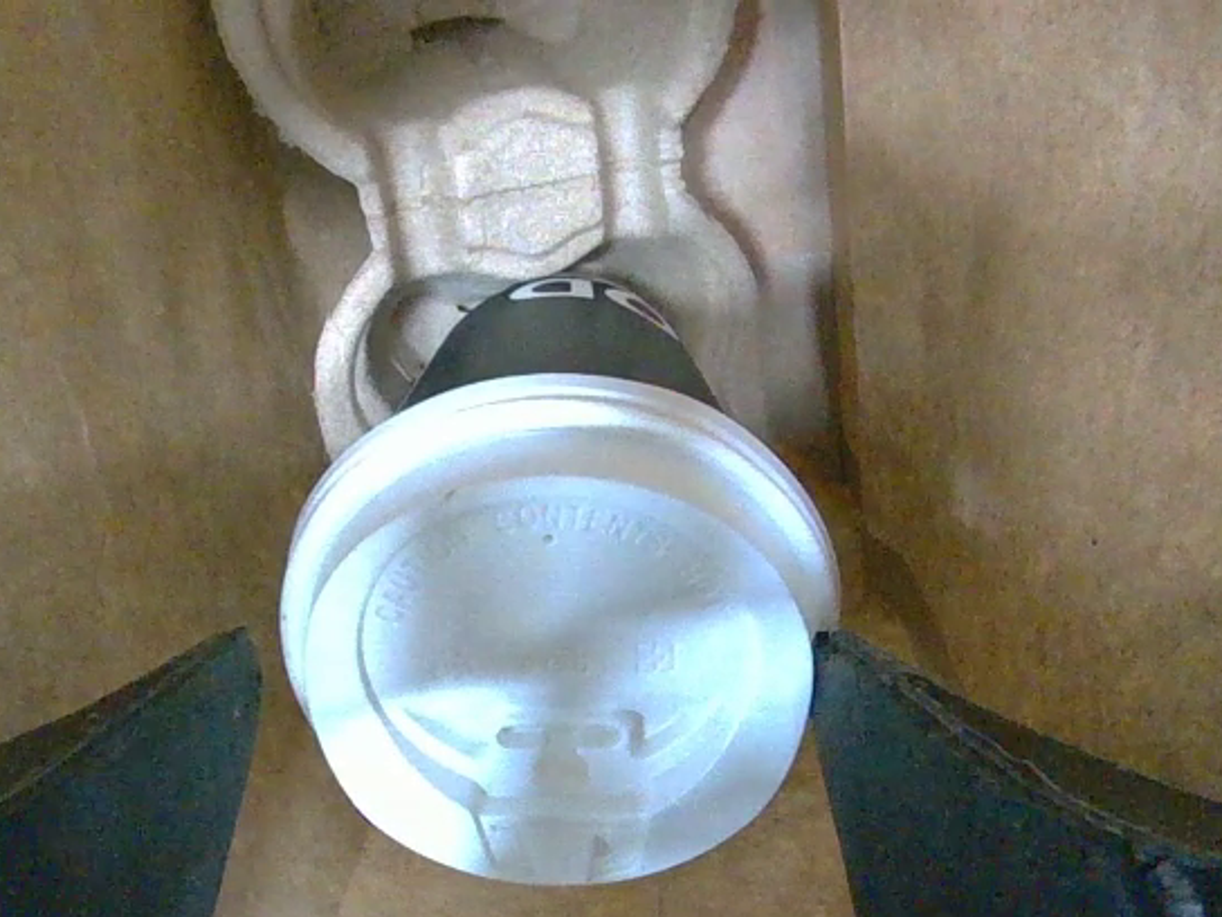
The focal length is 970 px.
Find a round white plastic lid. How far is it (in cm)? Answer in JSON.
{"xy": [562, 583], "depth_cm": 13.4}
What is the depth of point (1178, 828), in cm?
7.5
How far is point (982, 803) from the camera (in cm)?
9.1
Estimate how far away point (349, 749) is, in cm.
14.2
